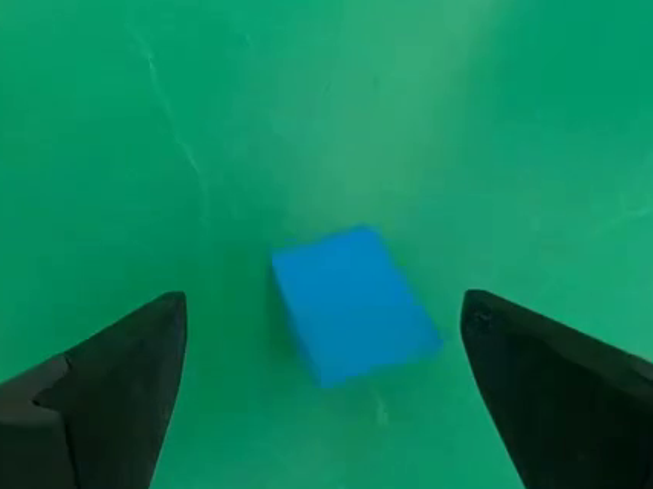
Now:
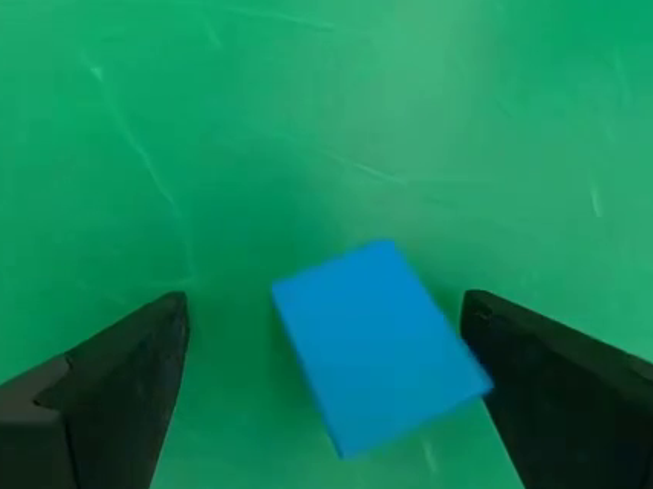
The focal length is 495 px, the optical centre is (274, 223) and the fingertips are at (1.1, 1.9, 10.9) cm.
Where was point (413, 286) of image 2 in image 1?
[391, 264]
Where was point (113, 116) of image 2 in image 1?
[160, 102]
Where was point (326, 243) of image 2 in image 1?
[323, 229]
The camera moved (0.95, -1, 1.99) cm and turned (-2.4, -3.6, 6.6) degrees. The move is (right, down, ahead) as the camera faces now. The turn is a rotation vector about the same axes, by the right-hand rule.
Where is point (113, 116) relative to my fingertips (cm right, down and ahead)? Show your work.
In image 1: (160, 102)
Lens distortion: small
With the camera's turn undone = (160, 102) rotated by (2.4, 3.6, -6.6) degrees = (177, 94)
Shift in x = 177 - 113 = 64 px
Pixels from centre = 177 - 274 = -97 px
Depth = (focal length * move right - pixels from centre * move ahead) / shift = (495 * 0.95 - (-97) * 1.99) / 64 = (470.25 - (-193.03)) / 64 = 663.28 / 64 = 10.4 cm
Right of the camera = (x - centre x) * depth / focal length = (113 - 274) * 10.4 / 495 = -3.4 cm
Down from the camera = (y - centre y) * depth / focal length = (116 - 223) * 10.4 / 495 = -2.2 cm
Offset = (right, down, depth) - fingertips = (-3.4, -2.2, 10.4) - (1.1, 1.9, 10.9) = (-4.5, -4.1, -0.5) cm
If I closed now, would that point be between the fingertips? no
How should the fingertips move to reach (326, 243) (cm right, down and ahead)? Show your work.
In image 1: (323, 229)
Lens distortion: small
With the camera's turn undone = (323, 229) rotated by (2.4, 3.6, -6.6) degrees = (354, 201)
Shift in y = 201 - 243 = -42 px
Pixels from centre = 201 - 223 = -22 px
Depth = (focal length * move down - pixels from centre * move ahead) / shift = (495 * (-1) - (-22) * 1.99) / (-42) = (-495 - (-43.78)) / (-42) = -451.22 / (-42) = 10.7 cm
Right of the camera = (x - centre x) * depth / focal length = (326 - 274) * 10.7 / 495 = 1.1 cm
Down from the camera = (y - centre y) * depth / focal length = (243 - 223) * 10.7 / 495 = 0.4 cm
Offset = (right, down, depth) - fingertips = (1.1, 0.4, 10.7) - (1.1, 1.9, 10.9) = (0.0, -1.5, -0.2) cm
If I closed now, would that point be between the fingertips? maybe
